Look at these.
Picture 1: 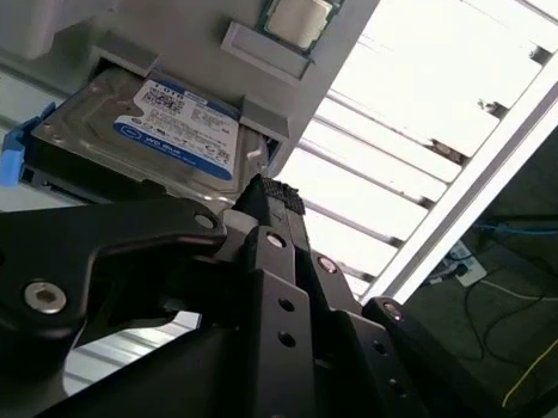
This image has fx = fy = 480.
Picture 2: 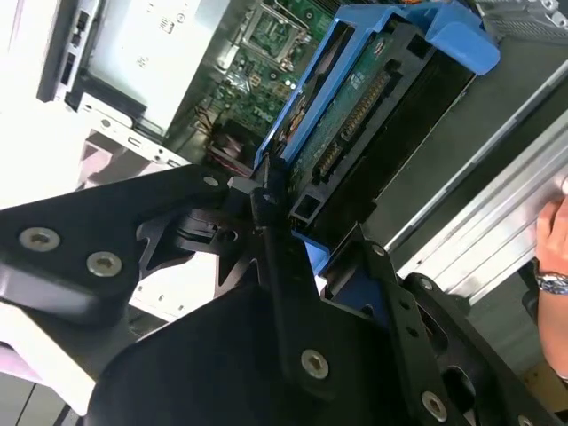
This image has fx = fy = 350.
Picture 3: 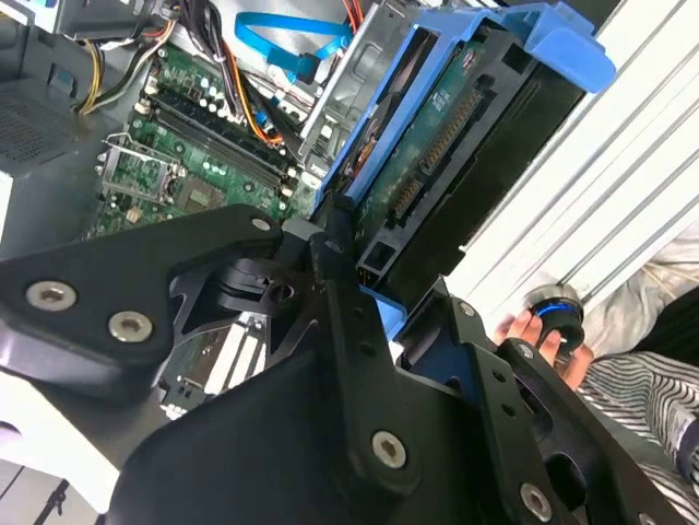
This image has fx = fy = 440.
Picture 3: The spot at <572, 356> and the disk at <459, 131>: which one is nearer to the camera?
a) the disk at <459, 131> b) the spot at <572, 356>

a

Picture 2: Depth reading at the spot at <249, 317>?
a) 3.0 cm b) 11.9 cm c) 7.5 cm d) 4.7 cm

c

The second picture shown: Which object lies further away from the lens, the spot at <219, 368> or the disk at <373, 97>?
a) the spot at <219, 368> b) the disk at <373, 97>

b

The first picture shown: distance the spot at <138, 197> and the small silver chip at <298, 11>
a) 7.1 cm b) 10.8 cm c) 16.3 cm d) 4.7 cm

c

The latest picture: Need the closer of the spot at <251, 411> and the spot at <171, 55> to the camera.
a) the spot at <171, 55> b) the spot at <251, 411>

b

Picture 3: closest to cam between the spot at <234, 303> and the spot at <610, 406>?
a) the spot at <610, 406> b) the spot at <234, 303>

b

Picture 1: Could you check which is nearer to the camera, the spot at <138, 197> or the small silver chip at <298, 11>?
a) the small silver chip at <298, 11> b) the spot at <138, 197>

b

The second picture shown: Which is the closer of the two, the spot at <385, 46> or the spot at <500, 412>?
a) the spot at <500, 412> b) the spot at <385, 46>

a

